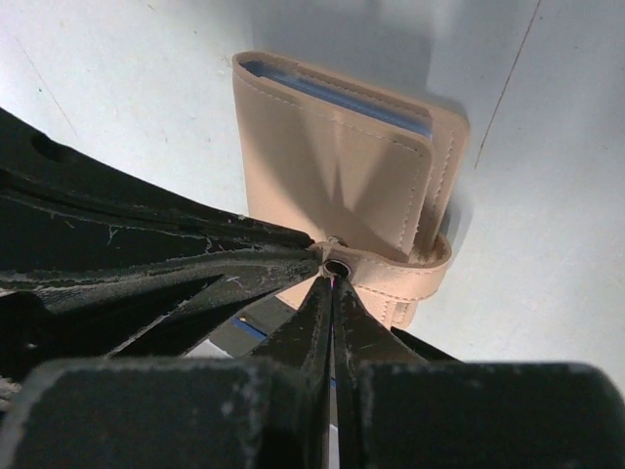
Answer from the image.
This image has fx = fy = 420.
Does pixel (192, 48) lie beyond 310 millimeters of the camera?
No.
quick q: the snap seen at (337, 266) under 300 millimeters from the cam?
Yes.
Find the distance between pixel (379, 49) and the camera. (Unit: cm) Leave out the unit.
12
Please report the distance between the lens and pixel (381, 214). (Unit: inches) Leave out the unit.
5
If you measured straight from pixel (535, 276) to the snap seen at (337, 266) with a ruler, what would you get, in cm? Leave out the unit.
6
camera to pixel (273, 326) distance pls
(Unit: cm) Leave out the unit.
26
